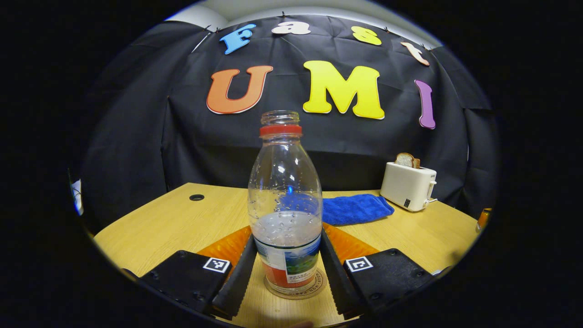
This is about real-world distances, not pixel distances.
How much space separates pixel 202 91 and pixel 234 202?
526 mm

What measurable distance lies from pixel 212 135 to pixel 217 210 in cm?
31.5

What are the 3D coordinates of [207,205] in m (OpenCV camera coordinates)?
(-0.235, 0.126, 0.342)

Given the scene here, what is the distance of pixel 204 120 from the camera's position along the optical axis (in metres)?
0.463

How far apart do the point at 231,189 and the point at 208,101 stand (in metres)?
0.406

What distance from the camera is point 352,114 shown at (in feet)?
1.494

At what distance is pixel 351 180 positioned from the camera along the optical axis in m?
0.501

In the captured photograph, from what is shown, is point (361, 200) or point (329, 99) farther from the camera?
point (329, 99)

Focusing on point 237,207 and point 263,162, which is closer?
point 263,162

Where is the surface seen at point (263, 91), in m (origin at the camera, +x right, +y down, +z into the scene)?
(-0.097, -0.304, 0.454)

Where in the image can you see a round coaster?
[296, 293]

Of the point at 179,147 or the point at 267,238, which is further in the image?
the point at 179,147

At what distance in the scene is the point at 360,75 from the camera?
425mm

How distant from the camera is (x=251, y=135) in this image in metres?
0.469

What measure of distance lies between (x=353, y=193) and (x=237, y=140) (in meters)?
0.469

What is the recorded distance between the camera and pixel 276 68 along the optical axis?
0.444 metres

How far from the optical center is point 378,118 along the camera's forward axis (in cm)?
44.6

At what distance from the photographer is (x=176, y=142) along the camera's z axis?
0.492 metres
